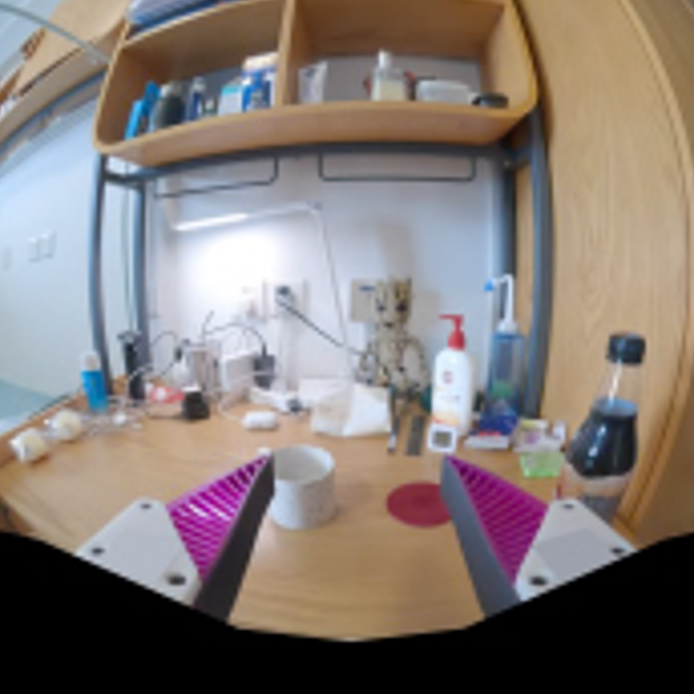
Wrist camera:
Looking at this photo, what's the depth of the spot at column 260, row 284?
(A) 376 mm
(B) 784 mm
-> (B) 784 mm
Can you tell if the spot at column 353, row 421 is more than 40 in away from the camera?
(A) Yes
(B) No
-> (B) No
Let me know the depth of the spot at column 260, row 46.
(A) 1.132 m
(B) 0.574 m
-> (B) 0.574 m
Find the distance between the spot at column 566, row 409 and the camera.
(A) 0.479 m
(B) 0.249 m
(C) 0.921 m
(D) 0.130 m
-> (A) 0.479 m
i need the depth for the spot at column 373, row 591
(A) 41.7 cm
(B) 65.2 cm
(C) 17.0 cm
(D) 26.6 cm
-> (D) 26.6 cm
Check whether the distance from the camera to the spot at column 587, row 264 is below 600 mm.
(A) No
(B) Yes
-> (B) Yes
